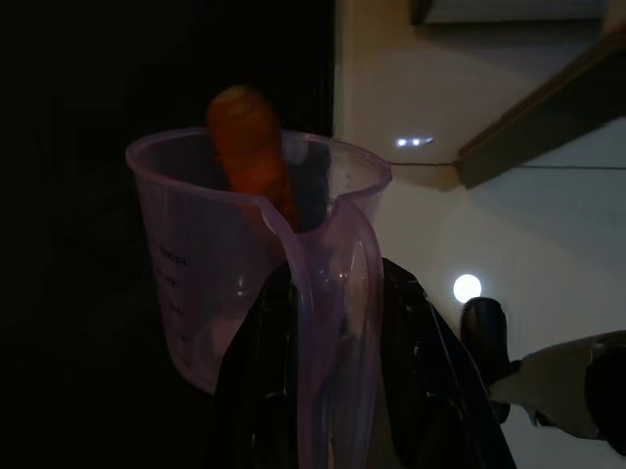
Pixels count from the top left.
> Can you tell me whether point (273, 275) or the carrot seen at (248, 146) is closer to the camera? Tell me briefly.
Point (273, 275), it seems.
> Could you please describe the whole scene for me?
In a dimly lit setting, dark gripper fingers are at a see-through purple measuring cup with a carrot in it. The left side of the view is almost black, while the right side shows a pale, shiny surface with a few partly visible objects.
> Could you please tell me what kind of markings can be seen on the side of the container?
It has dark, faint measuring marks running down its side.
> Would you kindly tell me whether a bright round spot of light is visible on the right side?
Yes, there is.
